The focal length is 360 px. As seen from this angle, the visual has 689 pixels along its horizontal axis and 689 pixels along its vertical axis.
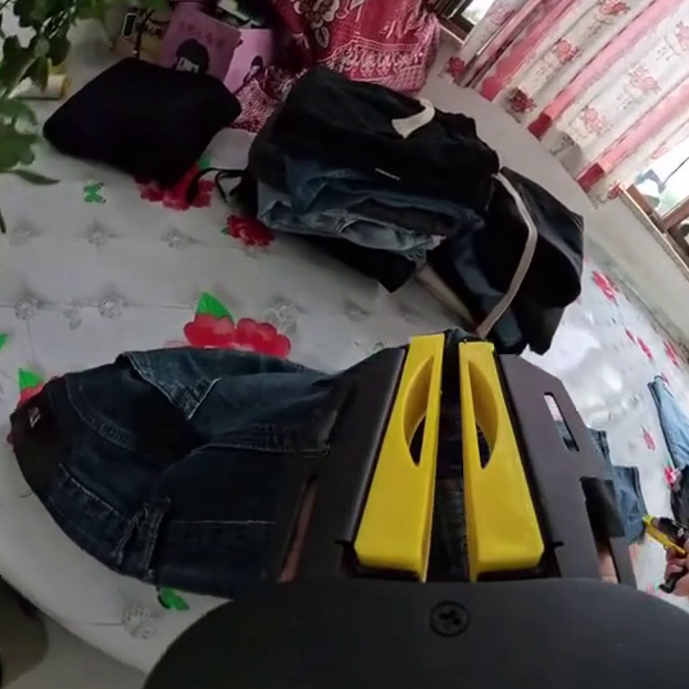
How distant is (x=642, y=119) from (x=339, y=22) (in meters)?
1.441

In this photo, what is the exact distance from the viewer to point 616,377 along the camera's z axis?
942 mm

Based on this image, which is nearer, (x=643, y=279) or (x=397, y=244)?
(x=397, y=244)

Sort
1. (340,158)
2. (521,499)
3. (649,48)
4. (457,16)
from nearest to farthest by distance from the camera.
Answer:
1. (521,499)
2. (340,158)
3. (649,48)
4. (457,16)

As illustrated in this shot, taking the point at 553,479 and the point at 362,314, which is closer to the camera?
the point at 553,479

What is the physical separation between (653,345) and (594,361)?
907mm

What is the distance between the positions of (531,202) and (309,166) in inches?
17.81

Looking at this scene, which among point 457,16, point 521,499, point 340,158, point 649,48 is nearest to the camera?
point 521,499

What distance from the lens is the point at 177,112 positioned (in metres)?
0.529

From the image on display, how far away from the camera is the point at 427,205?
0.516m

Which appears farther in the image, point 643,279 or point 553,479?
point 643,279

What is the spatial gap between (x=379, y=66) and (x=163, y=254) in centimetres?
98.3

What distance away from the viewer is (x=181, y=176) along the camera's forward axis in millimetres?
554

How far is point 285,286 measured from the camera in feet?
1.784

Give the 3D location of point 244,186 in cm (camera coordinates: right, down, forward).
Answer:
(-17.5, -25.1, 56.3)

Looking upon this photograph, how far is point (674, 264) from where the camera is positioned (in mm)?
1489

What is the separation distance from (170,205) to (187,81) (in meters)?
0.295

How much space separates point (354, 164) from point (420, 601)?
1.582 ft

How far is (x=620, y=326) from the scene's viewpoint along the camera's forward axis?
1.230 m

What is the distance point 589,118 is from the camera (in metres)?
1.158

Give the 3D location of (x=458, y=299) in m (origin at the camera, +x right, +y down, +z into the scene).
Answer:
(0.220, -0.089, 0.675)

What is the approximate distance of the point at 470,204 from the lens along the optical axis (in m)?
0.514

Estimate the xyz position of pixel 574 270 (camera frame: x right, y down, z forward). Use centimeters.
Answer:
(40.7, -13.8, 54.8)
